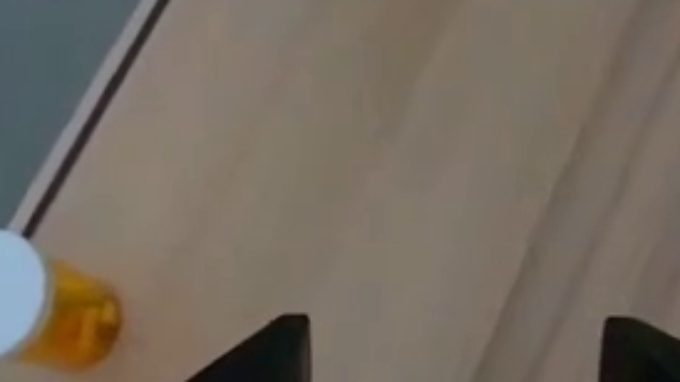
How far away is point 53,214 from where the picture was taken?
1.170ft

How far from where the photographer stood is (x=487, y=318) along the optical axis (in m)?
0.309

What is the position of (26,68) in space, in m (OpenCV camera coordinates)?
(-0.557, -0.218, 1.481)

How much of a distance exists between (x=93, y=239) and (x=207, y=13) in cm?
11.4

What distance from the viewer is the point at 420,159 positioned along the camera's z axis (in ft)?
1.095

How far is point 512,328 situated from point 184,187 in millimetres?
155

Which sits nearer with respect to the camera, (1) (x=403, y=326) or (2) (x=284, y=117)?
(1) (x=403, y=326)

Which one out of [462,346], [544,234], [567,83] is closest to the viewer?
[462,346]

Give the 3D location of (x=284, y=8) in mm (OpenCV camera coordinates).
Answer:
(-24, -82, 368)

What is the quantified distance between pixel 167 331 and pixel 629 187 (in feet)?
0.695

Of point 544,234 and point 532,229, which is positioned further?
point 544,234

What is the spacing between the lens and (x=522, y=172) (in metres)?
0.325

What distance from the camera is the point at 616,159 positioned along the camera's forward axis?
0.363 m

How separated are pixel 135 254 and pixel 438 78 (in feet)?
0.486

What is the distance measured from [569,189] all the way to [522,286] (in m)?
0.050

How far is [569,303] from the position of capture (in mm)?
348

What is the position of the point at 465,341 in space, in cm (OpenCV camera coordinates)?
(4.9, 5.8, 30.8)

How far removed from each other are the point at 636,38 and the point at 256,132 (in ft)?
0.612

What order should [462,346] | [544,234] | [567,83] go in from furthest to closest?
[544,234]
[567,83]
[462,346]

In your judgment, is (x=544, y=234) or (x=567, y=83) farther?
(x=544, y=234)

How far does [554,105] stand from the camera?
0.331m

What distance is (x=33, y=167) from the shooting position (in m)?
1.409

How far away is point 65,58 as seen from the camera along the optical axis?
147.3 centimetres
